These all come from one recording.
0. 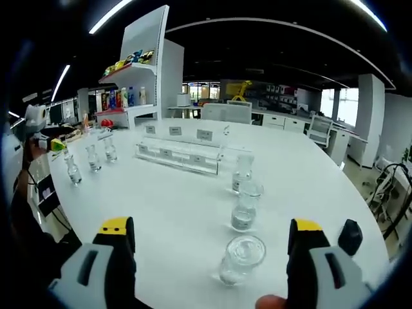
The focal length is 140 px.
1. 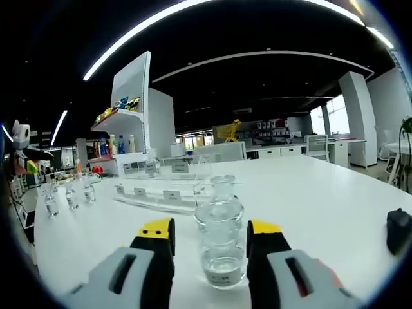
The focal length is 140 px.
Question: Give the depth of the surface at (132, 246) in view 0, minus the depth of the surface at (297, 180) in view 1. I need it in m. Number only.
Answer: -0.310

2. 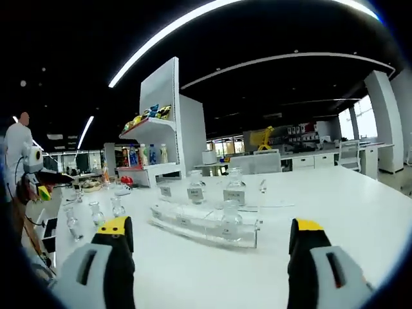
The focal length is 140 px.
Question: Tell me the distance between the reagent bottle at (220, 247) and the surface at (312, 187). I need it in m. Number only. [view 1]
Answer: 0.354

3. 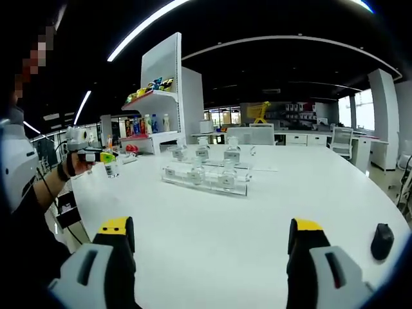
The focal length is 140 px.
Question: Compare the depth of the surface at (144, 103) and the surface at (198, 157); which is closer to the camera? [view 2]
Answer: surface at (144, 103)

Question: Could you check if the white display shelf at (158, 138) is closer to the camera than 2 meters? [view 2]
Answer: yes

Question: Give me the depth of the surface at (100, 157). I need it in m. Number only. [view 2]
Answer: 5.498

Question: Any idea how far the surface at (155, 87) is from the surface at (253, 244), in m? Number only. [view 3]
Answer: 1.288

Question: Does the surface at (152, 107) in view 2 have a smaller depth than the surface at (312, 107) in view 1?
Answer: yes

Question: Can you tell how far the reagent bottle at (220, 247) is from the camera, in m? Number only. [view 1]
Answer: 0.084

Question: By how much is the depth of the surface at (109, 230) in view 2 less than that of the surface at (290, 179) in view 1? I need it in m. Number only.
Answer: 0.346

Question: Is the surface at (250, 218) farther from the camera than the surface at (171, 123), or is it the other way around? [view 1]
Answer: surface at (171, 123)

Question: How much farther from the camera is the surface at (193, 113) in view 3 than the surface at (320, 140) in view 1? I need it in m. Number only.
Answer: 1.644

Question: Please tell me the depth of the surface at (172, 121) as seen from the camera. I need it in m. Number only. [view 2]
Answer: 1.195

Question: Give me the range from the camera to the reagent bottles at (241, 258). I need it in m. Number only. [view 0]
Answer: 0.092

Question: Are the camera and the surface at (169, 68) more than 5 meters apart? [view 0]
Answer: no

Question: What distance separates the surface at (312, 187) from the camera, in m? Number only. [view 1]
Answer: 0.302

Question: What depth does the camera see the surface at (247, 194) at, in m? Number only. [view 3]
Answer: 0.375

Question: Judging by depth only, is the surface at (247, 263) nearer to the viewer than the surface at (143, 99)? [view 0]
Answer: yes

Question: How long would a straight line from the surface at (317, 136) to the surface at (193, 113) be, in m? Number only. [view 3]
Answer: 2.958

